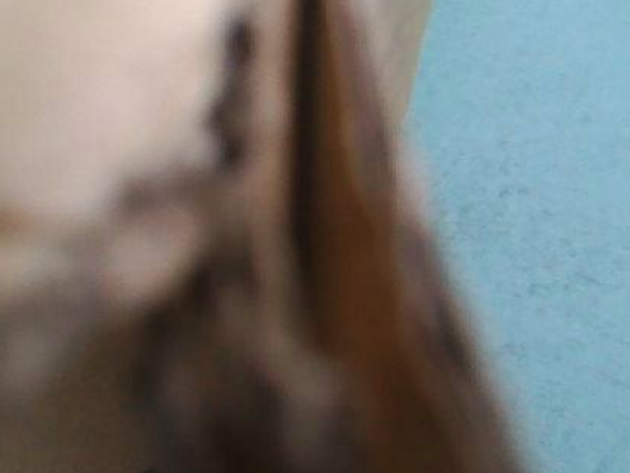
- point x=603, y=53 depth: 0.25 metres
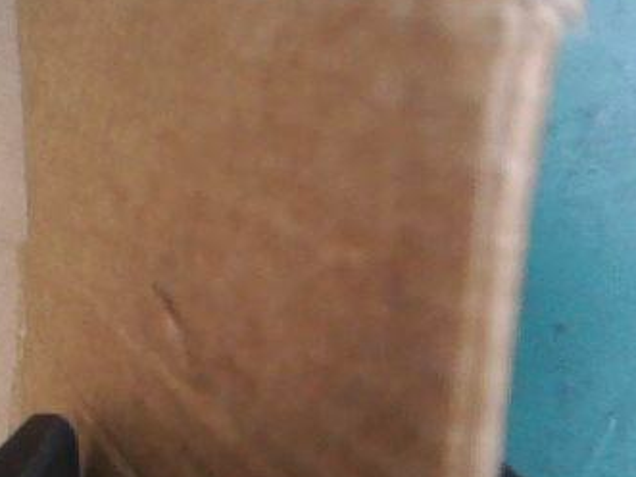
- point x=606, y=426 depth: 0.17 metres
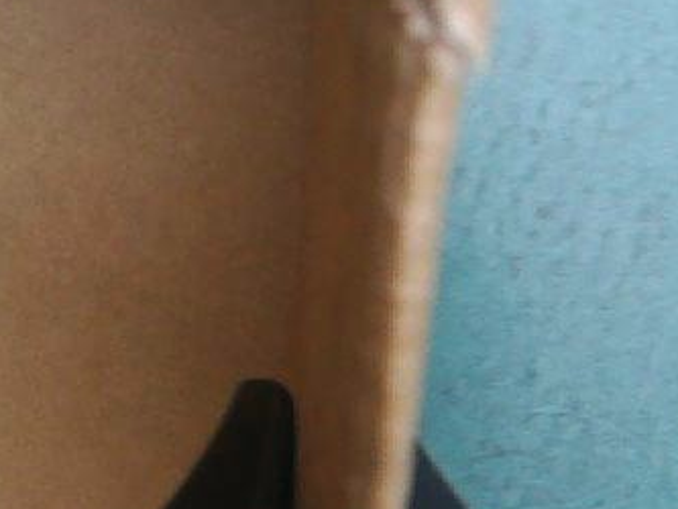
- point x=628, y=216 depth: 0.25 metres
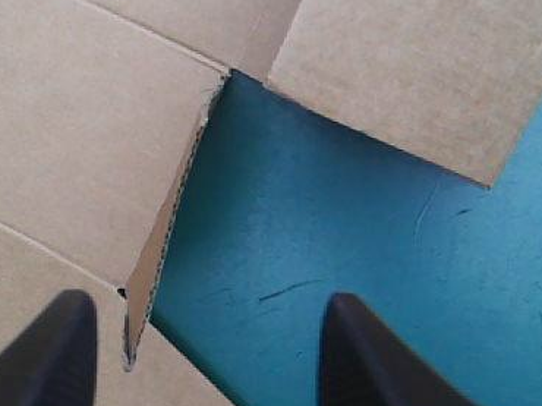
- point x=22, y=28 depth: 0.28 metres
